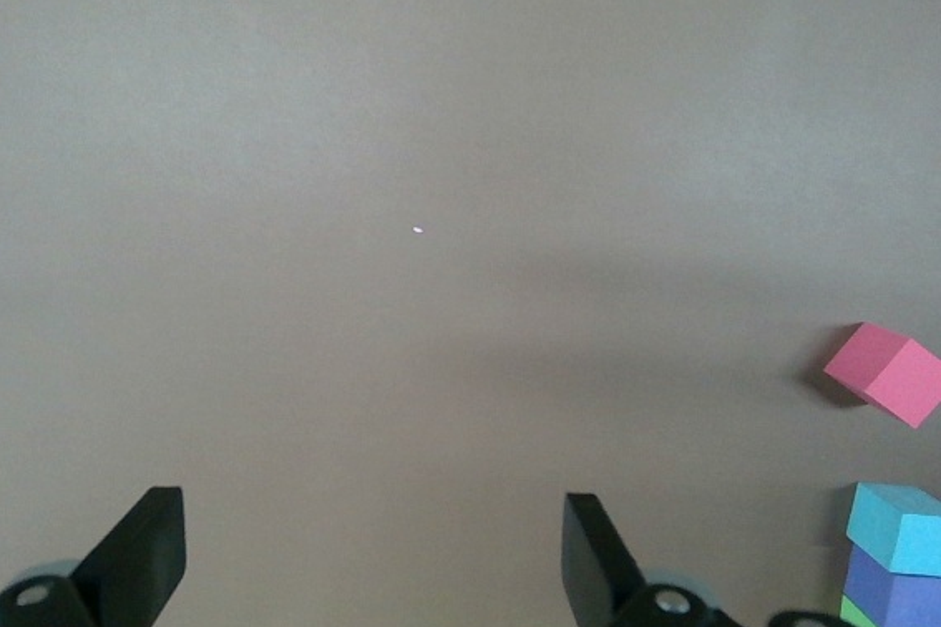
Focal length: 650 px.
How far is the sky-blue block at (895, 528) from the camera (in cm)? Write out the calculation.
Real size ≈ 8.2 cm
Endpoints: (892, 571), (899, 487)
Apparent size = √((899 - 892)² + (571 - 487)²) = 84 px
Distance = focal length · real size / apparent size = 650 · 8.2 / 84 = 63.5 cm
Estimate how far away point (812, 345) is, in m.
0.615
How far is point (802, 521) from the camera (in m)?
0.643
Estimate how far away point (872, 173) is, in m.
0.589
